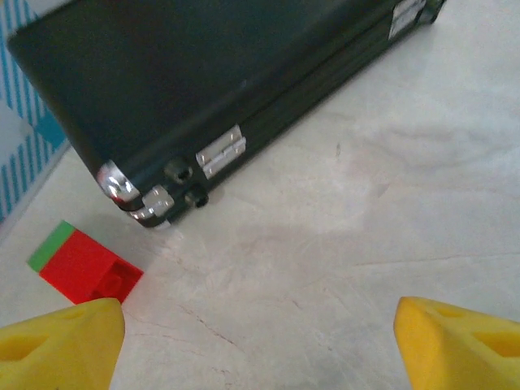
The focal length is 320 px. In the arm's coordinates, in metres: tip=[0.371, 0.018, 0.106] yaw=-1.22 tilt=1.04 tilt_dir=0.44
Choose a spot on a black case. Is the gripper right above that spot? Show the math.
Black case: at (204, 73)
Where the gripper would land: (283, 354)
Offset right in the image ≈ -0.032 m
Offset up in the image ≈ 0.139 m
Image right, in the arm's axes = (cos(yaw), sin(yaw)) = (cos(-1.22), sin(-1.22)) = (0.344, -0.939)
Image up, in the arm's axes = (-sin(yaw), cos(yaw)) = (0.939, 0.344)
Move = offset right · image right + offset up · image up = -0.032 · (0.344, -0.939) + 0.139 · (0.939, 0.344) = (0.120, 0.078) m
Target = tip + move = (0.371, 0.018) + (0.120, 0.078) = (0.491, 0.096) m
Length of the move = √(0.120² + 0.078²) = 0.143 m
Lined up (within 0.02 m)? 0.143 ≥ 0.02, so no
